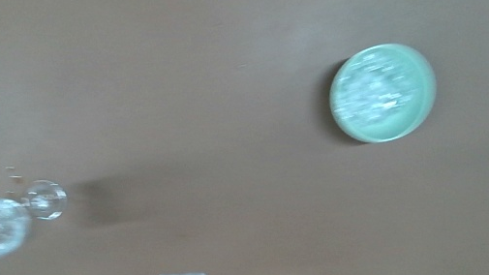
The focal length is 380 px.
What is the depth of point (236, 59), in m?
0.577
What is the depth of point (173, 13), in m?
0.570
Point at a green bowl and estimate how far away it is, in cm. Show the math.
Location: (382, 97)
Opposite edges: (330, 92), (435, 92)
Apparent size = 435 - 330 = 105 px
Physical size ≈ 14.3 cm
Distance = focal length · physical size / apparent size = 380 · 14.3 / 105 = 51.8 cm
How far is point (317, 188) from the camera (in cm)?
60.9
